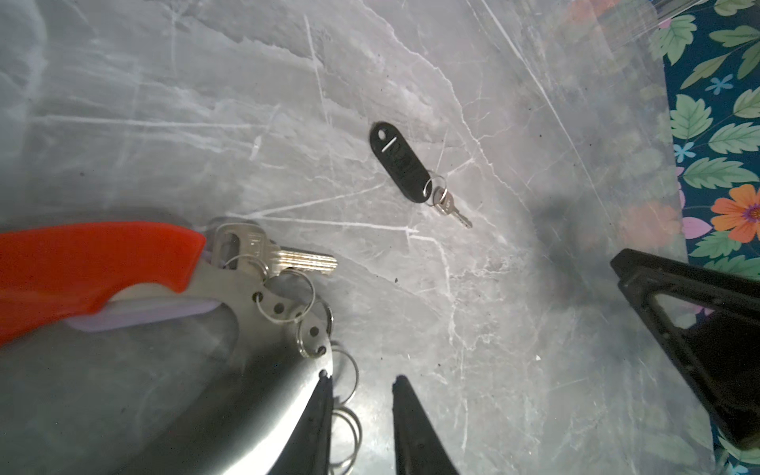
Question: Viewing this photo the right way up, on which side of the lilac tag near column 143, row 315 does the black tag near column 401, row 164 appear: left or right?
Answer: right

Question: If the arm must approach the silver key near column 283, row 256 from the side without crossing over the black tag near column 401, row 164 in the image, should it come from the right or left?
Answer: left

Question: Which way would a fan aimed from the silver key near column 283, row 256 at the lilac tag near column 143, row 315 push the air, right or left as seen by the camera?
Answer: left

Question: For a time-of-flight sensor at the lens, would the lilac tag near column 143, row 315 or the black tag near column 401, row 164 return its echo later? Answer the black tag near column 401, row 164 or the lilac tag near column 143, row 315.
Answer: the black tag

